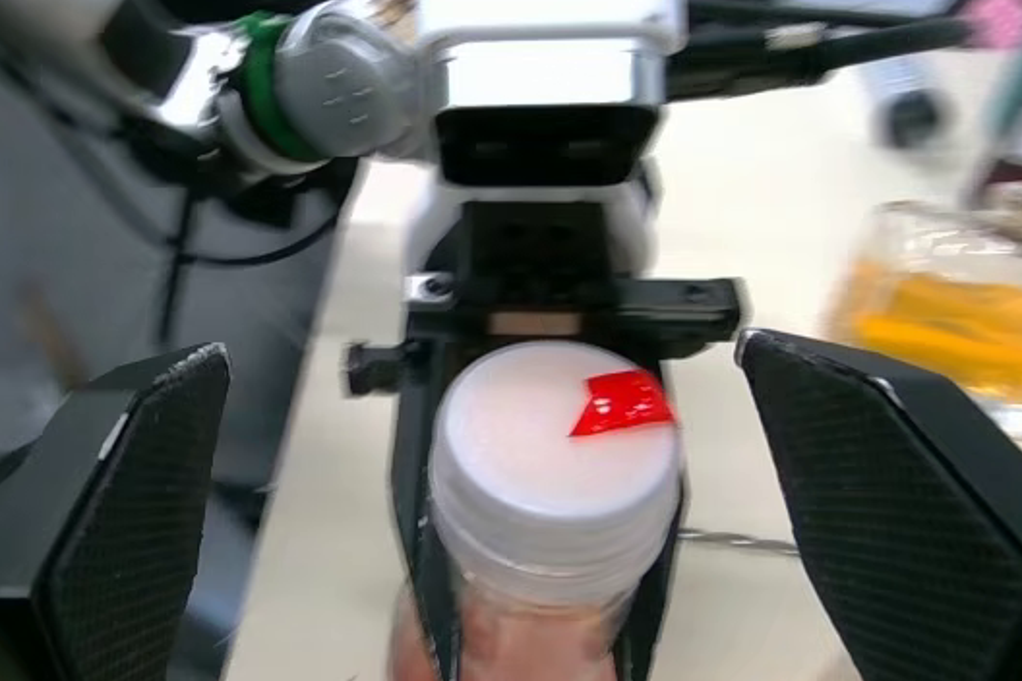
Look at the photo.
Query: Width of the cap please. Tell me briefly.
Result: Maybe 1.5 in.
